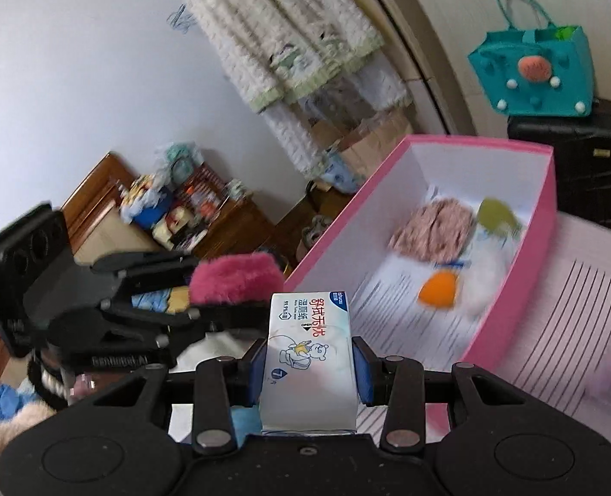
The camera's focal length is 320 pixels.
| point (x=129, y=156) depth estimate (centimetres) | 132.4 |
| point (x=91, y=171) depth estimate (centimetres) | 124.6 |
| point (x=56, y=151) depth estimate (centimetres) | 112.6 |
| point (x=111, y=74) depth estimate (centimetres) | 112.5 |
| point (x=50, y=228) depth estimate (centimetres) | 18.2 |
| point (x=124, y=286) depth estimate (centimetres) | 20.1 |
